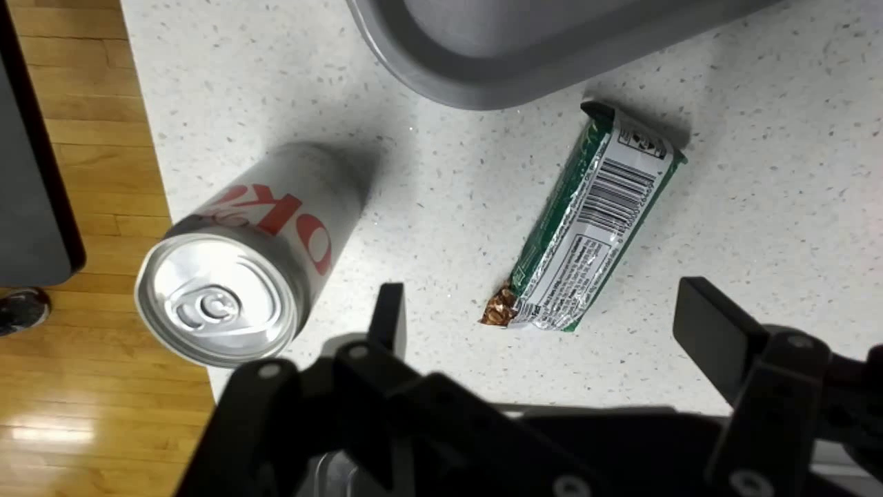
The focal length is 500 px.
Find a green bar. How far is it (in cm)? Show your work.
Pixel: (586, 228)
Endpoints: (542, 329), (638, 121)
Size in the image = √((638 - 542)² + (329 - 121)²) = 229 px
Real size ≈ 11.9 cm
Distance = focal length · real size / size in the image = 500 · 11.9 / 229 = 26.0 cm
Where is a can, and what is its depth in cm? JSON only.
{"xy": [259, 255], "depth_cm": 15.9}
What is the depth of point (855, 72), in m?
0.222
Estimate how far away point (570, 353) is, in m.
0.299
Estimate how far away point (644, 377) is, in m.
0.303
